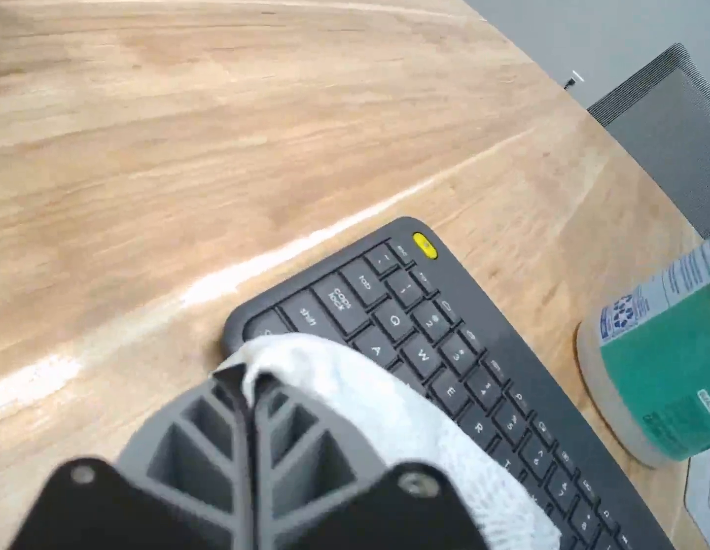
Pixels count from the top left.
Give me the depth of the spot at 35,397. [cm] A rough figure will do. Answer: Roughly 12 centimeters from the viewpoint.
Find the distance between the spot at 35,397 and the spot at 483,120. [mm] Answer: They're about 440 millimeters apart.
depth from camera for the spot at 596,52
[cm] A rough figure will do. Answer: Looks like 218 centimeters.
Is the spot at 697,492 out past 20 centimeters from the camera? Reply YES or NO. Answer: YES
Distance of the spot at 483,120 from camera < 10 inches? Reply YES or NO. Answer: NO
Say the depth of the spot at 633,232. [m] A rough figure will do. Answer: The spot at 633,232 sits about 0.54 meters away.
